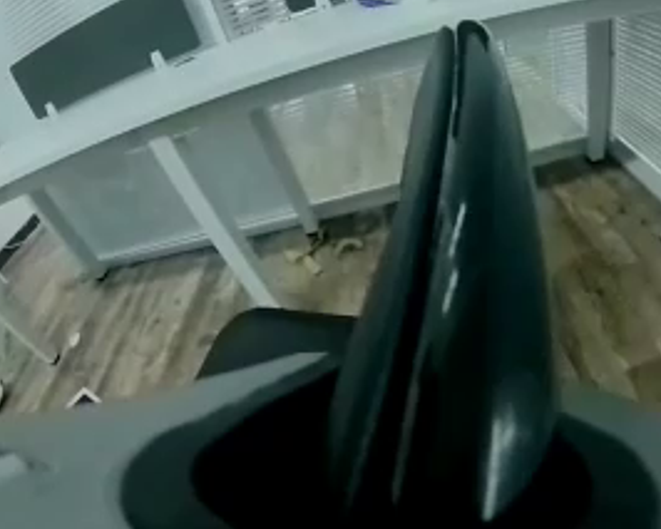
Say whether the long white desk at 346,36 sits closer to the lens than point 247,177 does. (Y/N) Y
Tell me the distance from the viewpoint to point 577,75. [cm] 99.1 centimeters
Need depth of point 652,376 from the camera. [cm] 65.3 centimeters
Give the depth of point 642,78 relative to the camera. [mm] 817 millimeters
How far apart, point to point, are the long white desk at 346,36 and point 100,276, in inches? 69.7 inches
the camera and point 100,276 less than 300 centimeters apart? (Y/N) Y
